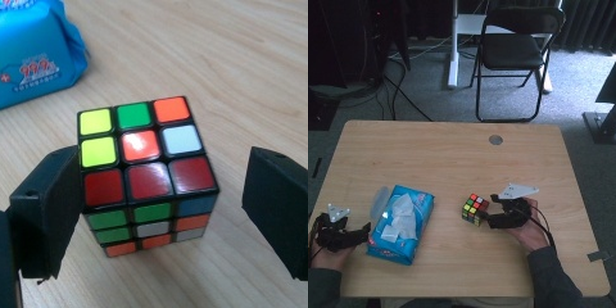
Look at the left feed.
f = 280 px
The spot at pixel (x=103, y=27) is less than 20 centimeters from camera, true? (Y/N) N
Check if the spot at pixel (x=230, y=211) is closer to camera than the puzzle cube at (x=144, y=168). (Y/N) N
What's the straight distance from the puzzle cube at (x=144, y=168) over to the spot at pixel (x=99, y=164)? About 19 millimeters apart.
